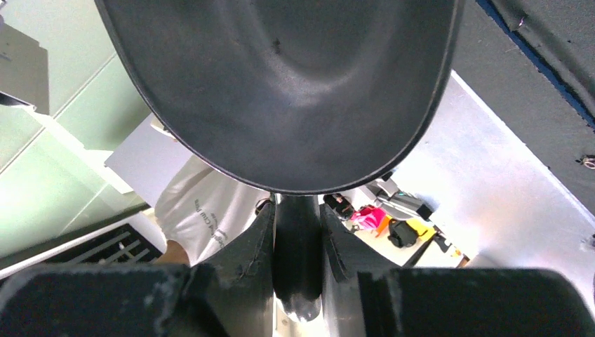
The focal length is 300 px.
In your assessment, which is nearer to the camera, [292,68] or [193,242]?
[292,68]

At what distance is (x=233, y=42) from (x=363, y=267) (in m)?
0.081

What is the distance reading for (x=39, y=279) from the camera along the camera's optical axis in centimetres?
3.4

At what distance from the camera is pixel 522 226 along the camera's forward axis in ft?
1.183

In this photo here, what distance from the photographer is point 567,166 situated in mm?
216

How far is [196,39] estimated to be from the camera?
9.4cm

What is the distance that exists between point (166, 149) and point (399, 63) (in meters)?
1.890

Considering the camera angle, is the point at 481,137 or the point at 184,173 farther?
the point at 184,173

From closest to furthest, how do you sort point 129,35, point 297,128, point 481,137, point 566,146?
point 129,35
point 297,128
point 566,146
point 481,137

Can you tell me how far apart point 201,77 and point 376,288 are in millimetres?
86

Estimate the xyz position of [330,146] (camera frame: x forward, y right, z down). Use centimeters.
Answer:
(9.2, 0.9, -0.7)

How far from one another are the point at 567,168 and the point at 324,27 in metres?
0.228

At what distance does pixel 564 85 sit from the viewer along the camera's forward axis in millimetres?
171

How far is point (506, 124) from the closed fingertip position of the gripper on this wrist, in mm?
188

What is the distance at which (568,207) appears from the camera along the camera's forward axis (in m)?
0.258

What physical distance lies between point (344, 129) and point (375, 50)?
0.079ft

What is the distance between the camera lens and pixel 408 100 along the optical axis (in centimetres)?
7.2

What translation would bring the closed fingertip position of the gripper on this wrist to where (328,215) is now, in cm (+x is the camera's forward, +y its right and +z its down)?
(-3.2, 1.2, 0.0)

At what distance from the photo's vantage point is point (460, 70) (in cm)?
22.4

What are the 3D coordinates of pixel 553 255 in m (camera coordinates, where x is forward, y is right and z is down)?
(0.356, 0.303, 0.103)

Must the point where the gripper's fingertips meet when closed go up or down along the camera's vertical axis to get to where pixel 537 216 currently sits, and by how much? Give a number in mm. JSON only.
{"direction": "down", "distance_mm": 32}

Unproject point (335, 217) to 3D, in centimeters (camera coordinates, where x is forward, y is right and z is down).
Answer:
(11.5, 1.3, 1.8)

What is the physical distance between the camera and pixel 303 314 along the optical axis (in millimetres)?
105

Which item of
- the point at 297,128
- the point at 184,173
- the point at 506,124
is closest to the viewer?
the point at 297,128

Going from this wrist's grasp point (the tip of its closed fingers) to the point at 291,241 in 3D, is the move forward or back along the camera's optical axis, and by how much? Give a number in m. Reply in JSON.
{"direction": "back", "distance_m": 0.042}

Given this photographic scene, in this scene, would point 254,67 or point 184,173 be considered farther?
point 184,173

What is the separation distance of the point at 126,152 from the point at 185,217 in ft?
3.489
